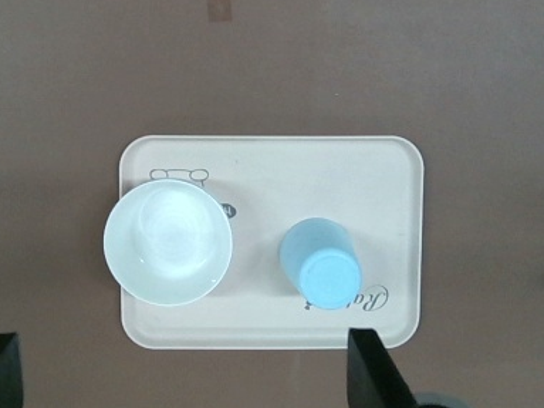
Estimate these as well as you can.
gap between jaw tips and the white bowl at [168, 236]? Tell me briefly. -> Close to 15.3 inches.
how far left-right is the tray at [272, 182] relative to the hand
Tell me briefly. -> Close to 2.4 inches right.
How far sideways must you move the gripper to be aligned with the light blue cup at [320, 262]? Tell me briefly. -> 3.8 inches right.
Going 8 inches along the direction the fingers point: short of the light blue cup at [320, 262] still? -> yep
Depth estimate for the tray at [272, 182], please. Tell me briefly. -> Roughly 22.1 inches from the viewpoint.
